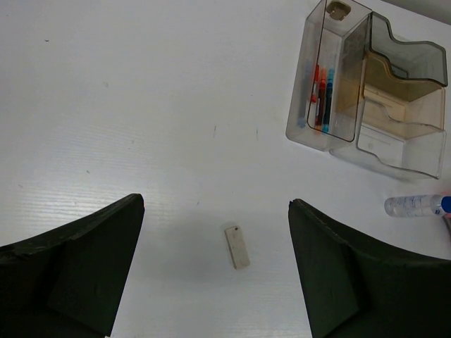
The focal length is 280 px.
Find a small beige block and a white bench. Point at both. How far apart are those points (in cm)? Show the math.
Small beige block: at (238, 246), depth ≈ 36.4 cm
White bench: at (141, 105), depth ≈ 36.5 cm
Gap across the image ≈ 22.6 cm
Depth gap = 36.5 - 36.4 = 0.1 cm
Straight-line distance = sqrt(gap across the image^2 + depth gap^2) = sqrt(22.6^2 + 0.1^2) = 22.6 cm
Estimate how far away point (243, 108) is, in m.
0.408
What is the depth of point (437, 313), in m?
0.049
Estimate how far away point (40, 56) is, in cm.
33.8
